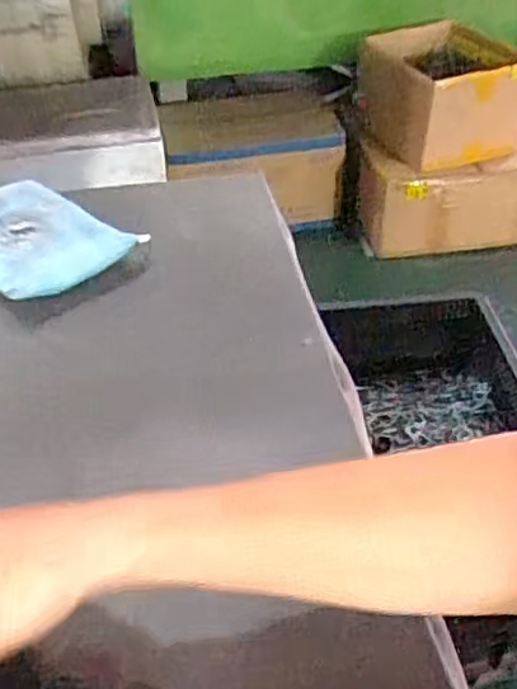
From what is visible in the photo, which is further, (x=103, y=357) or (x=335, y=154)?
(x=335, y=154)

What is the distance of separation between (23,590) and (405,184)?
1359mm

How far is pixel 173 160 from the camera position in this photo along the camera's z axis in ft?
5.473

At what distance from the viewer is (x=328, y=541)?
1.079ft

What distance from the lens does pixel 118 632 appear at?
37.2cm

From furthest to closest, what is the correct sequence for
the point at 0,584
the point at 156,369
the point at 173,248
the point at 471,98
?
the point at 471,98 → the point at 173,248 → the point at 156,369 → the point at 0,584

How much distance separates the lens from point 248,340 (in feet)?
1.876

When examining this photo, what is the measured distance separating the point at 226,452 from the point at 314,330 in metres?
0.118

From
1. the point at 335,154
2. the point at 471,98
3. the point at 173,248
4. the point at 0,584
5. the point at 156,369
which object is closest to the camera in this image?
the point at 0,584

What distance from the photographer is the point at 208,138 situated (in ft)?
5.630

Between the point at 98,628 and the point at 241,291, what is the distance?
12.51 inches

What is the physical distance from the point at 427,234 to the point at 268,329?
3.741 ft

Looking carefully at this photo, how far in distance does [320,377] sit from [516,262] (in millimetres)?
1260

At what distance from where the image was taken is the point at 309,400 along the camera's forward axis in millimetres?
524

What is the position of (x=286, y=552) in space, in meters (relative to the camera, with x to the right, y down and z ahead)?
(0.012, 0.092, 0.328)

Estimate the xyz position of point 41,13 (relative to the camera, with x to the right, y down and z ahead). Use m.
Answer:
(-0.470, -0.717, 1.641)

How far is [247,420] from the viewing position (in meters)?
0.522

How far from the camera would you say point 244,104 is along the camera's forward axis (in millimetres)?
1739

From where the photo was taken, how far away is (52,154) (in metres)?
1.560

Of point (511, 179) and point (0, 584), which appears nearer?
point (0, 584)

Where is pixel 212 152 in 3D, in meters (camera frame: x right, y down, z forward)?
(-0.104, -0.437, 1.719)

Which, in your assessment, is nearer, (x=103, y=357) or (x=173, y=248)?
(x=103, y=357)

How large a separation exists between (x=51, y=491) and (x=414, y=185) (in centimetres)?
123.7
